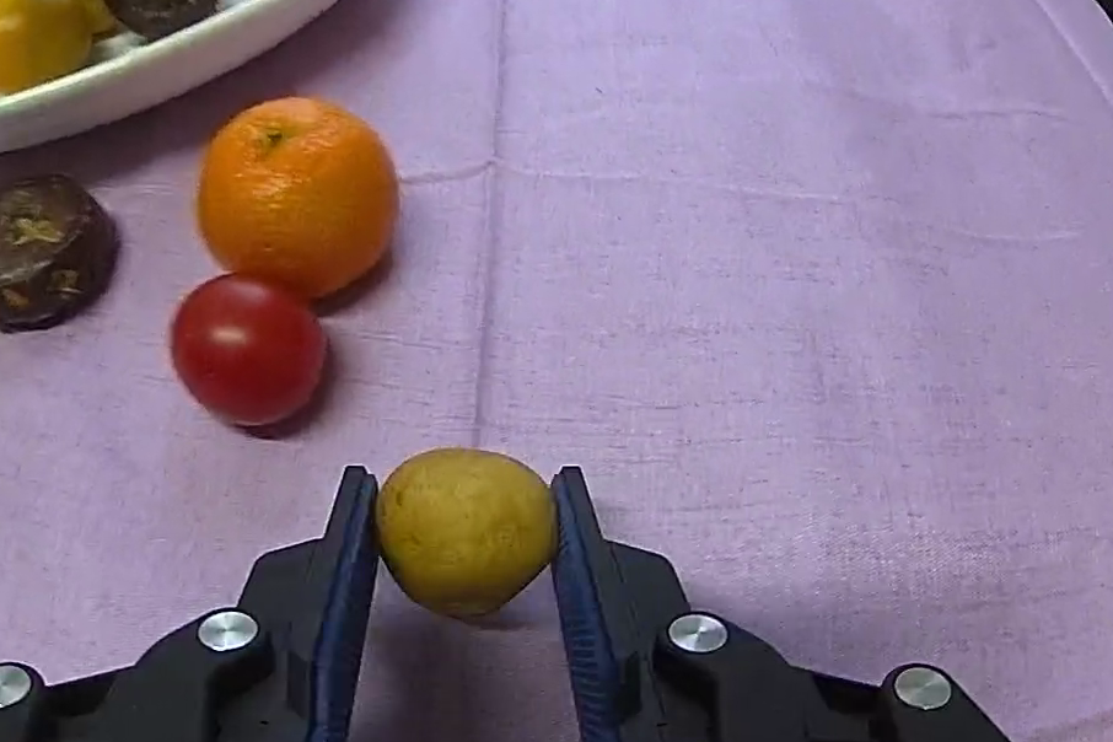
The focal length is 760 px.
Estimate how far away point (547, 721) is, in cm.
11.0
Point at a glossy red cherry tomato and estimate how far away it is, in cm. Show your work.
Position in the image: (249, 350)
Edge pixels: (227, 424), (266, 283)
Apparent size = sqrt((266 - 227)^2 + (424 - 283)^2) = 146 px
True size: about 2.8 cm
Depth = focal length * true size / apparent size = 760 * 2.8 / 146 = 14.6 cm
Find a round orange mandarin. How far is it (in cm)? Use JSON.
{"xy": [299, 194], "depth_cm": 14.8}
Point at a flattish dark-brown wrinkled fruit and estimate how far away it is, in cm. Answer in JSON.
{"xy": [41, 252], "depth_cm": 16.0}
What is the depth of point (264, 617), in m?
0.082
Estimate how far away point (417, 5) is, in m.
0.242
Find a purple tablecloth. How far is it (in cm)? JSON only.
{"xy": [769, 262], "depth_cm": 16.4}
